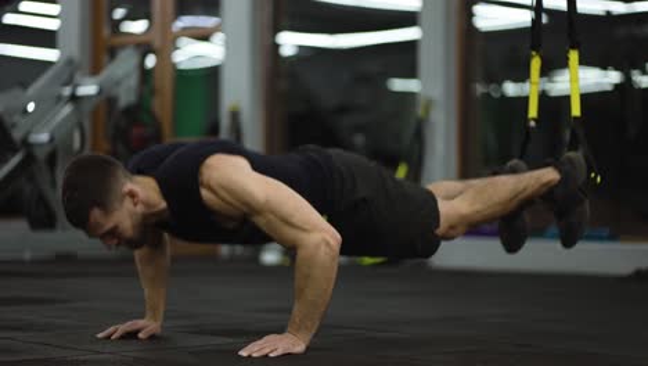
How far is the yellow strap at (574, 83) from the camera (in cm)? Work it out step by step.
Opposite edges: (573, 49), (575, 117)
Real span ≈ 20.3 cm
Span in pixels = √((575 - 573)² + (117 - 49)²) = 68 px
Focal length ≈ 1010 px
Distance from the camera = focal length × real span / span in pixels = 1010 × 20.3 / 68 = 301.5 cm
